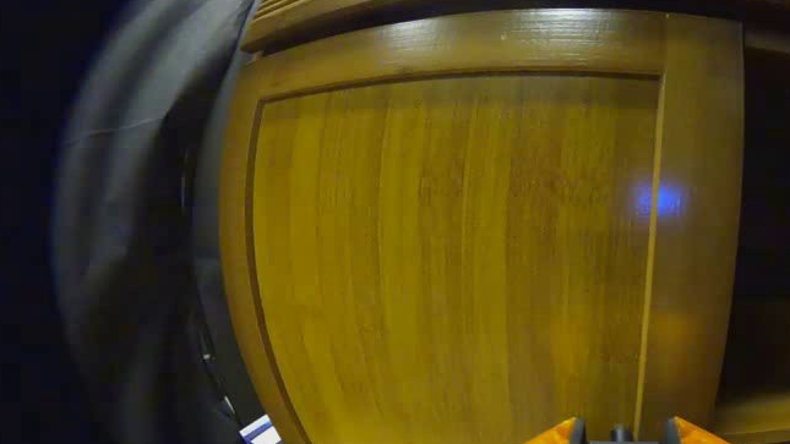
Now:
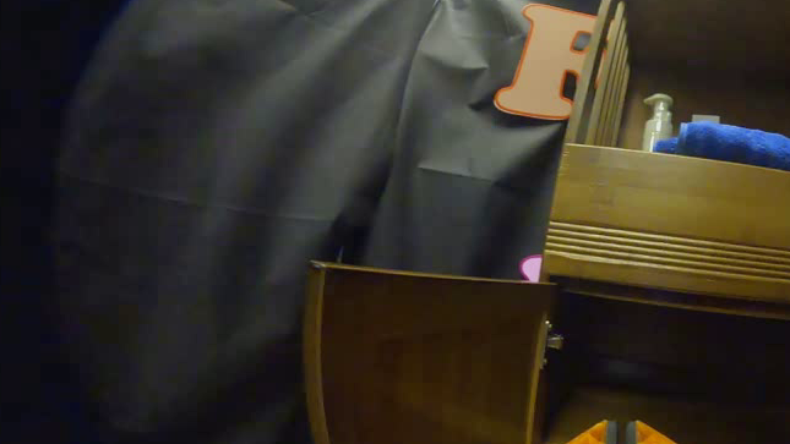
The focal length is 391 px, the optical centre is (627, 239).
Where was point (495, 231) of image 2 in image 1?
hidden
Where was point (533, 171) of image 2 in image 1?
hidden
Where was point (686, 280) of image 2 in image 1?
out of view
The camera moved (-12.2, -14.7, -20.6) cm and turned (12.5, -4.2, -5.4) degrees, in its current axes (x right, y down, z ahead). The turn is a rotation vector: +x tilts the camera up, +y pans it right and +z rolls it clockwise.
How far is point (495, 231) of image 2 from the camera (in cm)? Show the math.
In image 1: hidden, so can't triangulate
Estimated depth ~ 70.5 cm
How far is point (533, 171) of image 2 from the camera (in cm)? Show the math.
In image 1: hidden, so can't triangulate
Estimated depth ~ 74.1 cm
